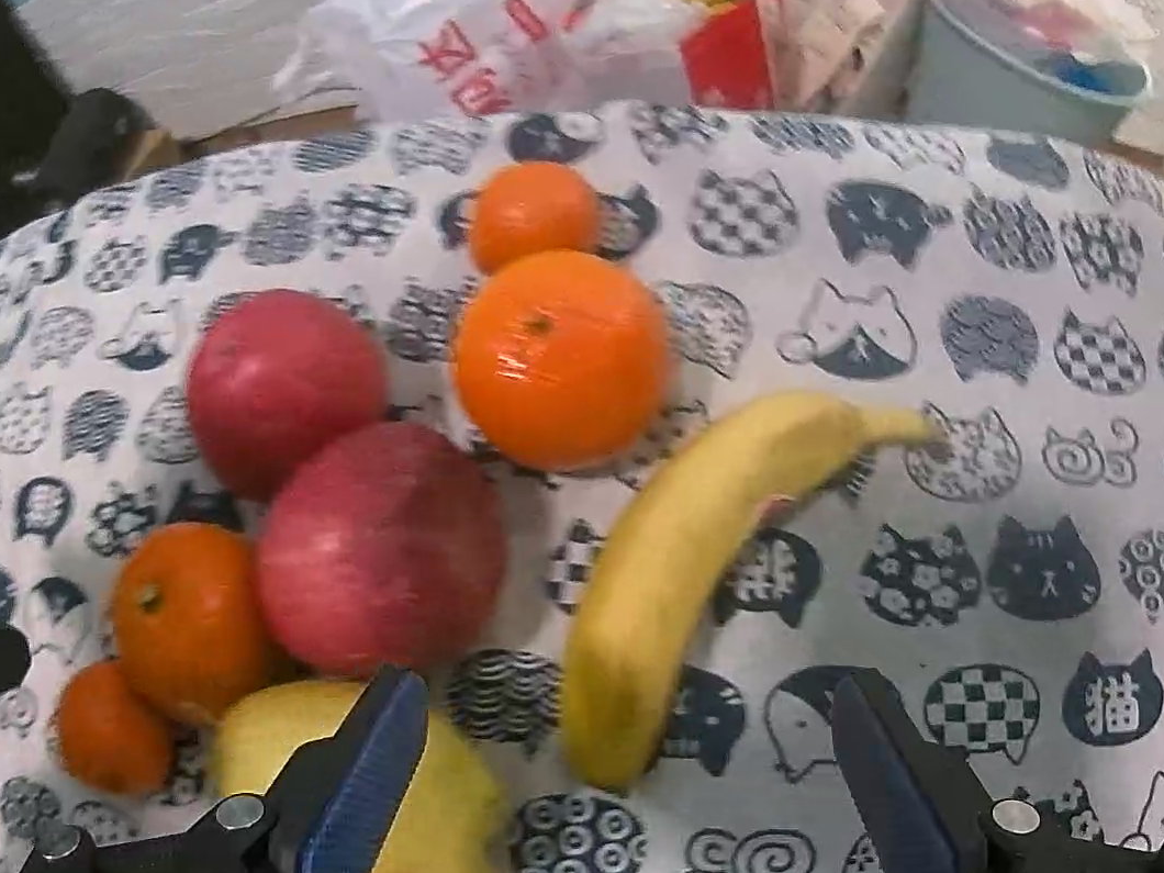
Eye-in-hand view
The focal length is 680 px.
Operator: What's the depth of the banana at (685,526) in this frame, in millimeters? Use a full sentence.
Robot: The camera is separated from the banana at (685,526) by 184 mm.
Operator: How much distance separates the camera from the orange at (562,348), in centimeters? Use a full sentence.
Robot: The orange at (562,348) sits 17.7 cm from the camera.
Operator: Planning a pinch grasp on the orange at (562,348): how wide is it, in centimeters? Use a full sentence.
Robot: To fit around the orange at (562,348), the fingers should spread 6.2 cm.
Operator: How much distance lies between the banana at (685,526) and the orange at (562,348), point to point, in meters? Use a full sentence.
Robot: The banana at (685,526) and the orange at (562,348) are 0.058 m apart.
